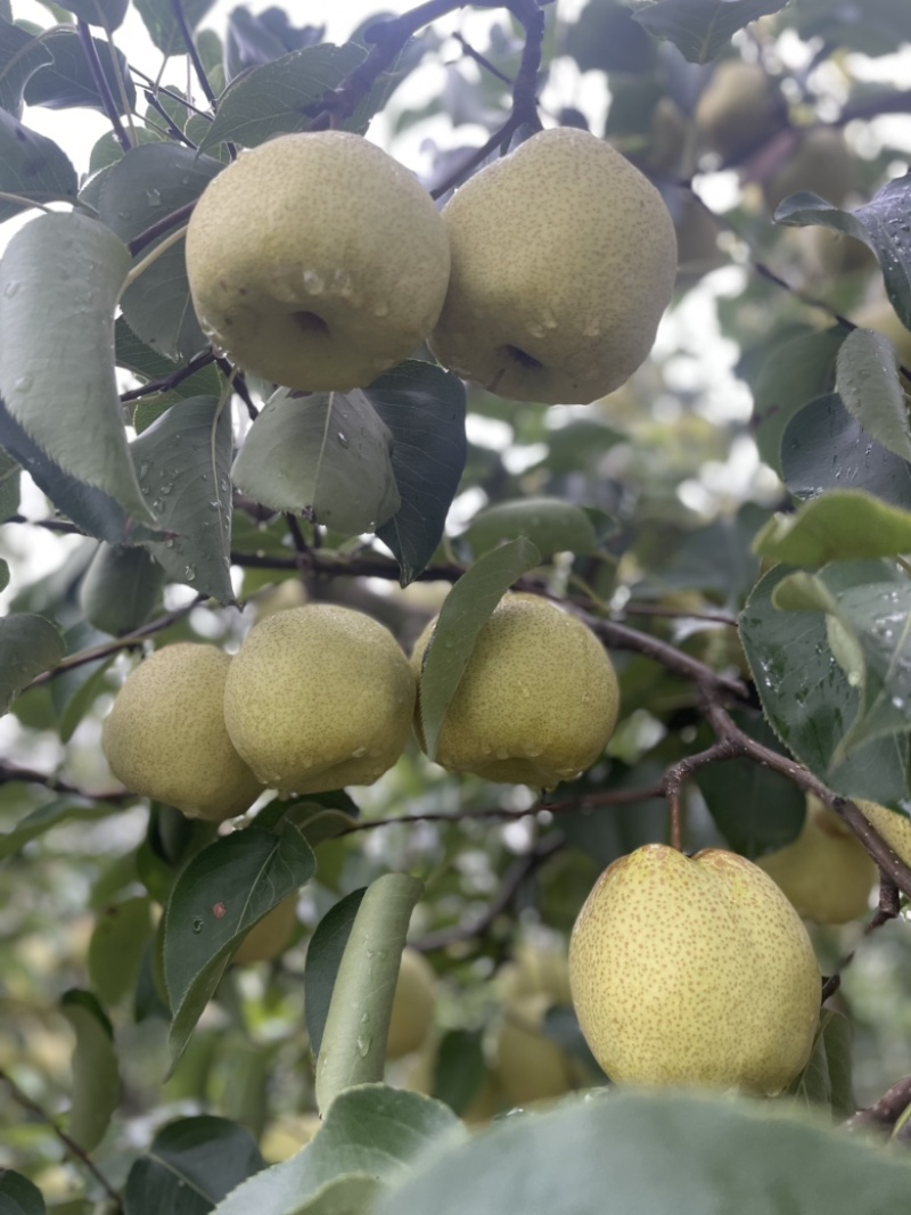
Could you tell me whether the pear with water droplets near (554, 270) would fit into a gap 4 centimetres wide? No
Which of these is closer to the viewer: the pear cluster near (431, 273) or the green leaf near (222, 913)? The pear cluster, it seems.
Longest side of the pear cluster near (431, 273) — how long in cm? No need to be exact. 14 centimetres.
